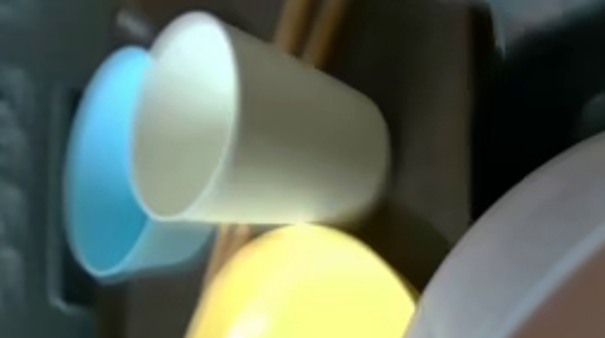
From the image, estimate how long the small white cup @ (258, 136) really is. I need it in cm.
Somewhere around 9.9 centimetres.
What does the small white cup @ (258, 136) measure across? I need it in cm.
Probably around 6.3 centimetres.
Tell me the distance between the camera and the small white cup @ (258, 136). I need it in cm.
That's 26.0 centimetres.
